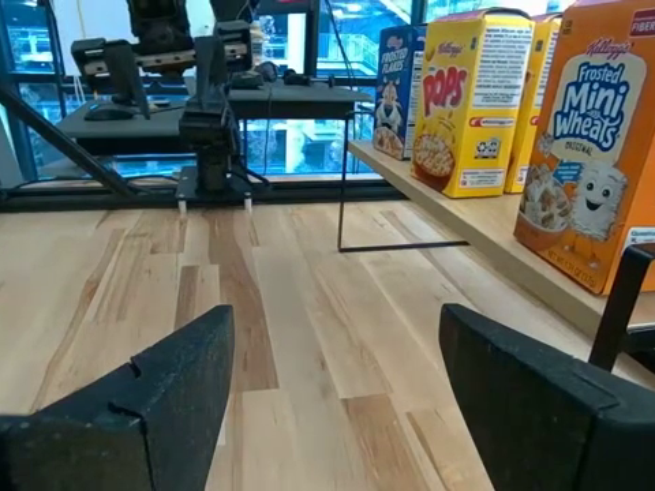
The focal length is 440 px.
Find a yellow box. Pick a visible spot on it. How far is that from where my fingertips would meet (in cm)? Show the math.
Where the fingertips would meet: at (342, 321), depth ≈ 10.9 cm
Yellow box: at (478, 41), depth ≈ 28.2 cm
Forward = object depth - fingertip depth = 28.2 - 10.9 = 17.3 cm
Right of the fingertips ≈ 10.4 cm
Down from the fingertips ≈ -14.9 cm
Straight-line distance = √(forward² + right² + down²) = √(17.3² + 10.4² + (-14.9)²) = 25.1 cm
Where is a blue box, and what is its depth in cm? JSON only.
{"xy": [403, 40], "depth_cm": 43.1}
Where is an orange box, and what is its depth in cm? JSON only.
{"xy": [629, 149], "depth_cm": 17.9}
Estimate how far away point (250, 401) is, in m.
0.335
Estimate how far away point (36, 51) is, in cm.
315.6
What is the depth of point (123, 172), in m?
0.894
